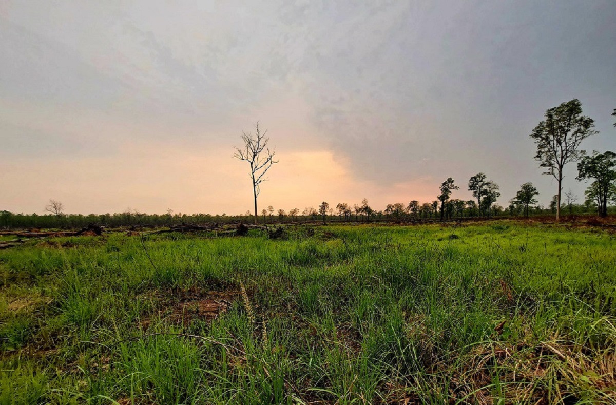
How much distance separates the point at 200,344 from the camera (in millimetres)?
2484

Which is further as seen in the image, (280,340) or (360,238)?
(360,238)

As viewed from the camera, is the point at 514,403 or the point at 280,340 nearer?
the point at 514,403

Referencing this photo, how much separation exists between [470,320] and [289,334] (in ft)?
6.53

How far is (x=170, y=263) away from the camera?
4.81 metres

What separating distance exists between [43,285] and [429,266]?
23.9ft

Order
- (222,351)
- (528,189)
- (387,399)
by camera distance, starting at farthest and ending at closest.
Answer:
(528,189) → (222,351) → (387,399)

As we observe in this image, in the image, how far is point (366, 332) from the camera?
2.54 m

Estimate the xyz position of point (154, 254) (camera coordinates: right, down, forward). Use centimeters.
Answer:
(-404, 137, 586)

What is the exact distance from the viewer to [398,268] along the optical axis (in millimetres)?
4203

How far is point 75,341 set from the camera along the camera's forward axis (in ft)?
7.83

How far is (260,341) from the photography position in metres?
2.48

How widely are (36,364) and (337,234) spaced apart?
1298cm

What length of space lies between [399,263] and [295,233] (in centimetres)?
946

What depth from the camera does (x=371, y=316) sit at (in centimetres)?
283

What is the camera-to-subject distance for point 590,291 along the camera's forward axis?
323 cm

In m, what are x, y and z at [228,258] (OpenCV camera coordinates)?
(-2.02, 1.44, 5.67)

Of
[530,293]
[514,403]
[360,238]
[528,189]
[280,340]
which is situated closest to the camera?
[514,403]

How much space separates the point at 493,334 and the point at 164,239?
1331cm

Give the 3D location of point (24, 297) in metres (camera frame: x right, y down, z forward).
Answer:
(-4.69, 1.57, 3.67)

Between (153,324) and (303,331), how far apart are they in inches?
73.9

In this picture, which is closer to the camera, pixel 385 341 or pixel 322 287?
pixel 385 341

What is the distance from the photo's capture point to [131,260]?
18.4 ft
